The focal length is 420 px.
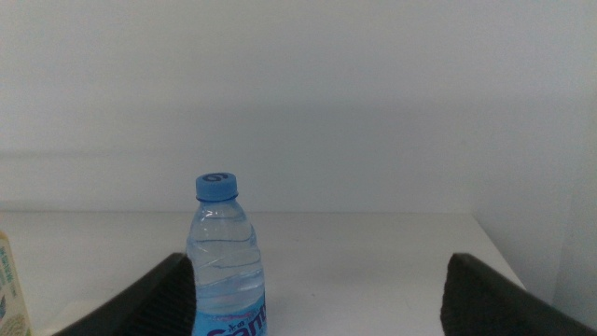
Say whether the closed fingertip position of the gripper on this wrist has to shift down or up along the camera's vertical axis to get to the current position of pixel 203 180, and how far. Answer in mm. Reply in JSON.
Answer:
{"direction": "up", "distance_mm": 22}

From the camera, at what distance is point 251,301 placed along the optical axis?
1.109 feet

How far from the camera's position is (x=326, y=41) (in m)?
0.59

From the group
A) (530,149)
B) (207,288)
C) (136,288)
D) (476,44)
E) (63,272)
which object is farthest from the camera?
(530,149)

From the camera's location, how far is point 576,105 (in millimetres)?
595

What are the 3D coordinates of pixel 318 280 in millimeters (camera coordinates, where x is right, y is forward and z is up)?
(23, 489, -130)

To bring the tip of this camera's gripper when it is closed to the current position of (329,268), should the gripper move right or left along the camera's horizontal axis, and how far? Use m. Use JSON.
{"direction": "right", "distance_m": 0.031}

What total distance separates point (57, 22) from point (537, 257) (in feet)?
2.66

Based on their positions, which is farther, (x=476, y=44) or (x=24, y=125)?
(x=24, y=125)

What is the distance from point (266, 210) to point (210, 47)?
26.5 centimetres

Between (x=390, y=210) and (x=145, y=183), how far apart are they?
39.7cm

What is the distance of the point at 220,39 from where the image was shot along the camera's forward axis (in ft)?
1.98

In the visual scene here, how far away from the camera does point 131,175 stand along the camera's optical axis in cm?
68.4

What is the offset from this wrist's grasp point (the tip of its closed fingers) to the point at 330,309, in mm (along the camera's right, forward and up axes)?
(27, 318, -114)

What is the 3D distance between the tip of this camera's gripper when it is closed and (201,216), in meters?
0.22

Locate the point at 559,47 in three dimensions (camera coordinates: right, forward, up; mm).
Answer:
(353, 573, 163)

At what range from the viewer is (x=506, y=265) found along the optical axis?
1.675 feet

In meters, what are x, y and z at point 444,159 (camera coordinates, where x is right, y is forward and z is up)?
(0.219, 0.634, 0.013)

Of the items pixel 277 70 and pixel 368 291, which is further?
pixel 277 70

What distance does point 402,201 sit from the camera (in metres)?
0.66

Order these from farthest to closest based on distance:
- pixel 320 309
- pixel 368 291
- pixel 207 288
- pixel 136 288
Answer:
pixel 368 291, pixel 320 309, pixel 207 288, pixel 136 288

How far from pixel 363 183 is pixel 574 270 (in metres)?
0.34

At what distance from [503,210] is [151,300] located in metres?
0.66

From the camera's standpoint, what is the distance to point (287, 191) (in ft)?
2.20

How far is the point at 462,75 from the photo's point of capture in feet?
1.95

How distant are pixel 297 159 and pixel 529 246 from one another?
390 mm

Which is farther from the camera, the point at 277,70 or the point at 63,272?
the point at 277,70
